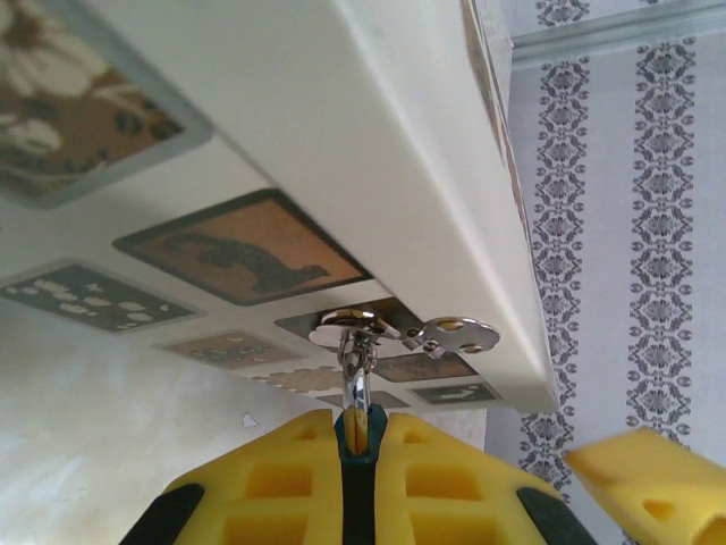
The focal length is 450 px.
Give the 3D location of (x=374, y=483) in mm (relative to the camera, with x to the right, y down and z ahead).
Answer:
(3, 31, 66)

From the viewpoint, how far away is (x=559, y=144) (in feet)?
2.28

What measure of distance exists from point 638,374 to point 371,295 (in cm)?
65.7

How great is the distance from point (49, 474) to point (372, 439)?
0.351 ft

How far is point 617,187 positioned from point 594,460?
2.148 ft

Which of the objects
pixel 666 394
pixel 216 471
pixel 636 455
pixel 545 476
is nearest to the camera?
pixel 216 471

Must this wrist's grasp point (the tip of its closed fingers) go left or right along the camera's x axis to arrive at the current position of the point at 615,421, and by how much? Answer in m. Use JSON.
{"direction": "right", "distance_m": 0.351}

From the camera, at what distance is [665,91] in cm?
63.6

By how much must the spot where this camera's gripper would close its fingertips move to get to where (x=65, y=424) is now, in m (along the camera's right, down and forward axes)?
(-0.087, 0.009, 0.037)

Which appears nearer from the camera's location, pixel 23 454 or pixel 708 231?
pixel 23 454

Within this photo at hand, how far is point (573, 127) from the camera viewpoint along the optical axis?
0.69 m

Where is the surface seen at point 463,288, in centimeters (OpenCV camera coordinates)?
(1.7, 0.2, 6.9)

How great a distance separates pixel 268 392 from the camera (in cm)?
21.0

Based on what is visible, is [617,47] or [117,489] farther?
[617,47]

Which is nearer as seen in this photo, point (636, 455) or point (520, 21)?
point (636, 455)

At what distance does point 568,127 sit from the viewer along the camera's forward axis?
2.273 ft

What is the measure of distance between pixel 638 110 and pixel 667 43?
0.339ft

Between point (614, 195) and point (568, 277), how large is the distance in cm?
13.5

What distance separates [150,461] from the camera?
0.512 ft

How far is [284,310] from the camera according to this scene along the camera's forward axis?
0.09 meters

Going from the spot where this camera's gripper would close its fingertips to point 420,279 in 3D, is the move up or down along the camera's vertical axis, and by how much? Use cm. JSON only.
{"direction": "up", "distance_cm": 3.4}

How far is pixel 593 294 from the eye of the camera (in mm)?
638

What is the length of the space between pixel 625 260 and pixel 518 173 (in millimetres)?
207

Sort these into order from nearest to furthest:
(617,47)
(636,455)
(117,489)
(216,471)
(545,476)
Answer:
1. (216,471)
2. (636,455)
3. (117,489)
4. (545,476)
5. (617,47)

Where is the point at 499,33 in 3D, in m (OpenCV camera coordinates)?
(0.197, -0.331, 0.603)

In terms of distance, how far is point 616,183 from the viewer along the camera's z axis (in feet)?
2.13

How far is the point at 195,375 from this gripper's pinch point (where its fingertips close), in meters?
0.10
